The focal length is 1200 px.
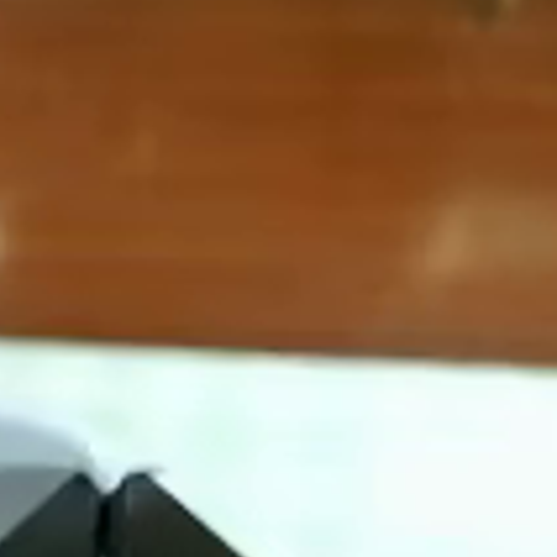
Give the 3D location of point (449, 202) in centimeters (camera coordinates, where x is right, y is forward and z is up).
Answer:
(12.7, 93.5, 5.7)

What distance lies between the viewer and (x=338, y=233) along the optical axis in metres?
0.907

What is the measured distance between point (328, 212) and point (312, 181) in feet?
0.121

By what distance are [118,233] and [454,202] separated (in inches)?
9.99

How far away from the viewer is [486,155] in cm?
97.4

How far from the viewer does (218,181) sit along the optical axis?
0.942 m

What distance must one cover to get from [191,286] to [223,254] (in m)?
0.040

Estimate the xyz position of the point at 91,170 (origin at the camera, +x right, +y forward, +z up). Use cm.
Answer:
(-14.7, 94.5, 8.6)

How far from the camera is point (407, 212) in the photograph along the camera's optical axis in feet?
3.036

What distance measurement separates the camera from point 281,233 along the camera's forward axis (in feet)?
2.967

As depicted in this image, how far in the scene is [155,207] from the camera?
918 millimetres

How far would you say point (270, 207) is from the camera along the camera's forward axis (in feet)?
3.031

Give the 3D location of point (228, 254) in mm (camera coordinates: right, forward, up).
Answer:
(-37, 886, 17)

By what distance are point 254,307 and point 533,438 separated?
20.5 cm

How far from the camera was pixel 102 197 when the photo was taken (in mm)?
923

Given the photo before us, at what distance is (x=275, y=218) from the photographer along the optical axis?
3.001 feet
